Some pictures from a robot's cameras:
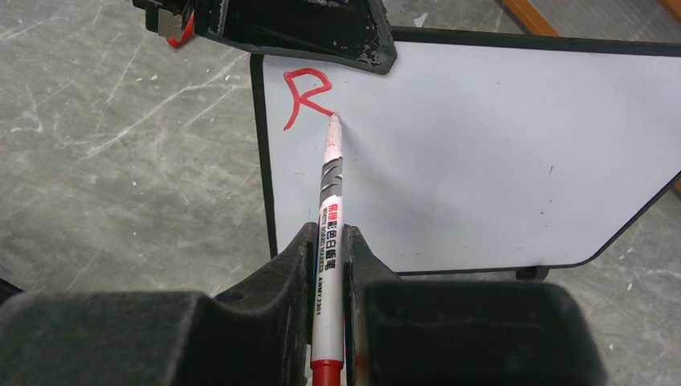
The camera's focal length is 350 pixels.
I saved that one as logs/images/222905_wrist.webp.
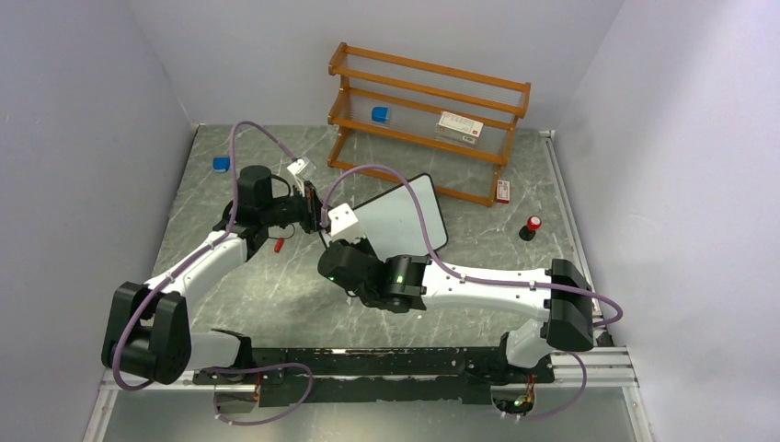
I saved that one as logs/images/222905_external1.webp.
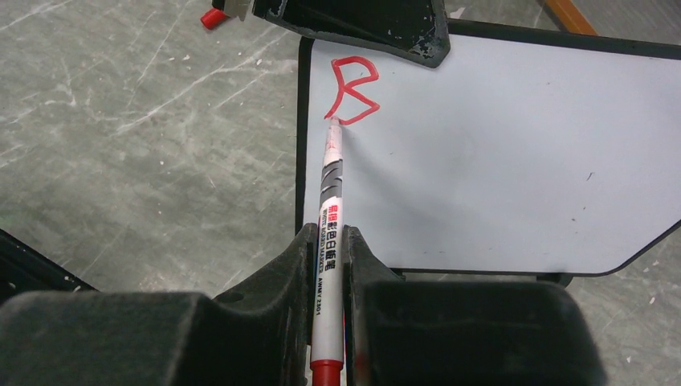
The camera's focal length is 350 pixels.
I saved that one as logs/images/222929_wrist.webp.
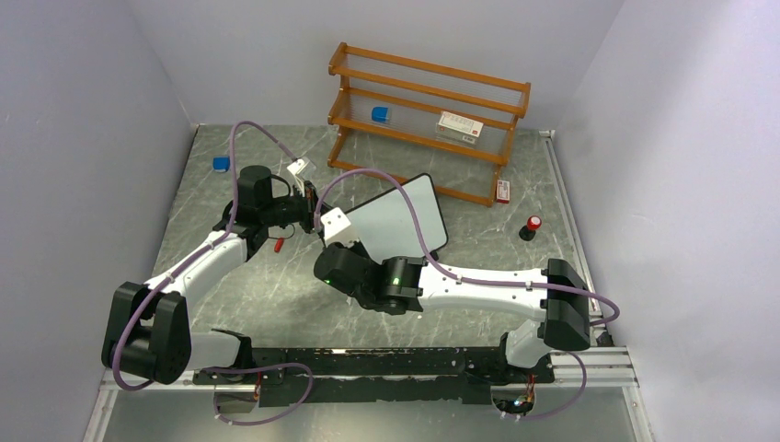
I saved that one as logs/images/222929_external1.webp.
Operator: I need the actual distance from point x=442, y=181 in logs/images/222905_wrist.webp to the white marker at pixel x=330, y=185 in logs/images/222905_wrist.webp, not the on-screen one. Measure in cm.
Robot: 10.4 centimeters
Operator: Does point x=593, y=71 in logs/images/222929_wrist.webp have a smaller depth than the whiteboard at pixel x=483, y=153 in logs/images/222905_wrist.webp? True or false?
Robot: true
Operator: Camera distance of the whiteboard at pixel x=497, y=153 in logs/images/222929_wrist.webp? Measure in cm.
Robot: 20.7 centimeters
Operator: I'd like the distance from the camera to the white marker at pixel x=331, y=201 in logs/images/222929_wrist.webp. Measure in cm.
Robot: 14.6 centimeters
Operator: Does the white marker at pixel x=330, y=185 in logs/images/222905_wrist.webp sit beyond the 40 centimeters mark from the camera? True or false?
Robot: false
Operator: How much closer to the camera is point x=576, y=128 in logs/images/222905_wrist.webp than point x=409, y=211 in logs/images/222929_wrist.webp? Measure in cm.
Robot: 4.1 centimeters
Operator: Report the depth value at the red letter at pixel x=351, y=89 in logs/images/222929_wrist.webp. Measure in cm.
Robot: 17.3 centimeters
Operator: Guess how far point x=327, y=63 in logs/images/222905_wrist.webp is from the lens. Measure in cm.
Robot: 16.2 centimeters
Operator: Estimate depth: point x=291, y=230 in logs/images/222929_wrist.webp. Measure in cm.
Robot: 32.1 centimeters
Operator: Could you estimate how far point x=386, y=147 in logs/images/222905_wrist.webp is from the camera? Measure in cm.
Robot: 20.3 centimeters
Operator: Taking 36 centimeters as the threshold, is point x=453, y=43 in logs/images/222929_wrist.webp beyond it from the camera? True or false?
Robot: false
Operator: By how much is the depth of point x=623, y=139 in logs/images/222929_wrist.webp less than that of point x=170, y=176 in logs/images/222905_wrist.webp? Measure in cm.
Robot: 11.5 centimeters
